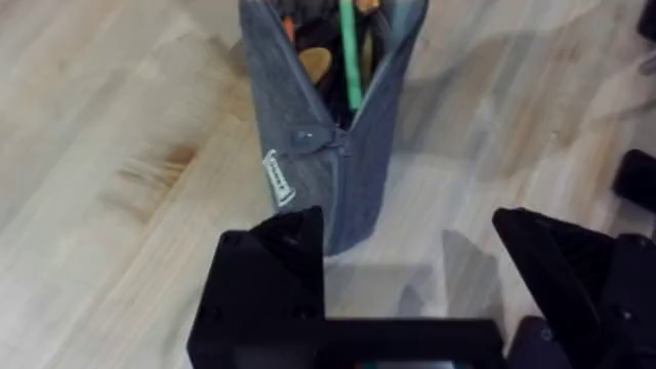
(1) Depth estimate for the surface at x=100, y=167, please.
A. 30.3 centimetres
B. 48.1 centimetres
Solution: A
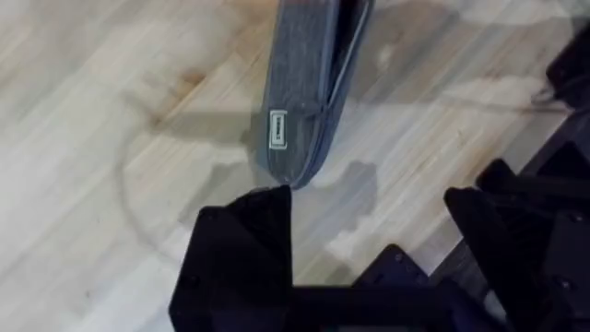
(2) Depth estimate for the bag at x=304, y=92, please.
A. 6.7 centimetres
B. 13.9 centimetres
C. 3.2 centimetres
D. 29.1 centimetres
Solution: D
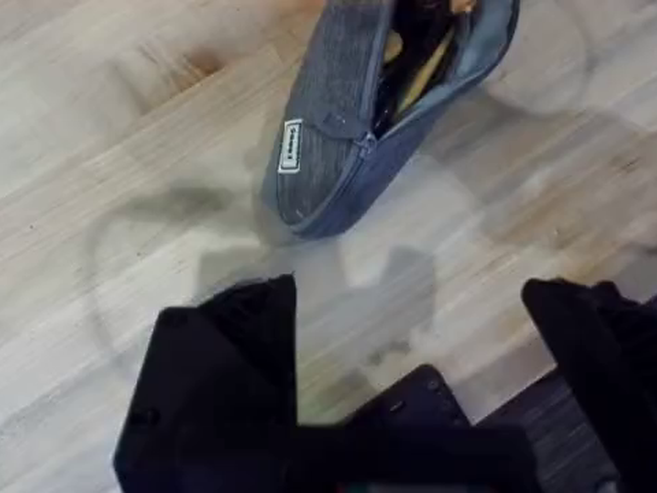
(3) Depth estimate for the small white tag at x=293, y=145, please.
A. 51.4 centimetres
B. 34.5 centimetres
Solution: B
